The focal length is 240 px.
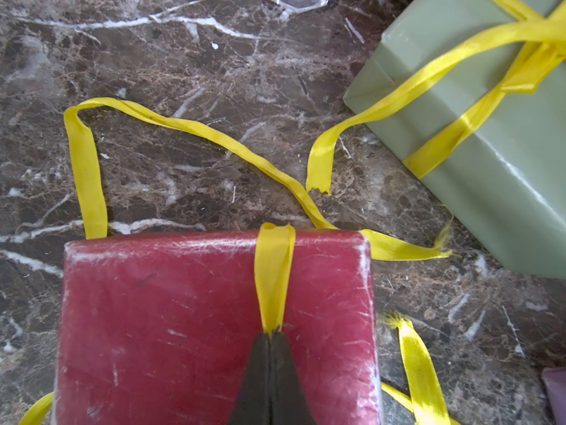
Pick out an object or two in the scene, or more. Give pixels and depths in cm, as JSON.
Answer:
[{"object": "yellow ribbon", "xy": [273, 265], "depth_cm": 9.8}, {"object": "olive green box", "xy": [520, 147], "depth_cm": 12.9}, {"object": "dark red paper-wrapped rectangular box", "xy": [171, 312], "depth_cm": 9.3}]

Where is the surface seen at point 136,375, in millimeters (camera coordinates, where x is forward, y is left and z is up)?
(89, 57, -59)

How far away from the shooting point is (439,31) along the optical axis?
0.438 feet

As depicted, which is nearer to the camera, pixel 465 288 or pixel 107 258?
pixel 107 258

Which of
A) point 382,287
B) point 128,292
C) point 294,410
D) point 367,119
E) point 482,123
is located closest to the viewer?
point 294,410

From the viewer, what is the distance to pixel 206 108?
186mm

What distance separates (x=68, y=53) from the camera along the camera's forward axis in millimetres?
183

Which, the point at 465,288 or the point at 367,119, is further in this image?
the point at 465,288

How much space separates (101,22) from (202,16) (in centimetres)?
8.4

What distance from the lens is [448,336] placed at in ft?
0.583

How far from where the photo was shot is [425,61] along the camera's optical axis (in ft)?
0.431

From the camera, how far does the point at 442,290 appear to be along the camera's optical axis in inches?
7.16

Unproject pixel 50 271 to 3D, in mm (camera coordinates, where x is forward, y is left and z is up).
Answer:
(159, 167, -40)

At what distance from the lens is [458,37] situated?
0.134 metres

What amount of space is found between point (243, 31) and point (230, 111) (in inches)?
2.71

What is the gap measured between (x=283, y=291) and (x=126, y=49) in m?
0.222

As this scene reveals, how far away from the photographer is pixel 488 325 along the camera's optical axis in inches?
7.14

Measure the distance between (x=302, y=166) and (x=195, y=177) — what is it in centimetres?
8.3
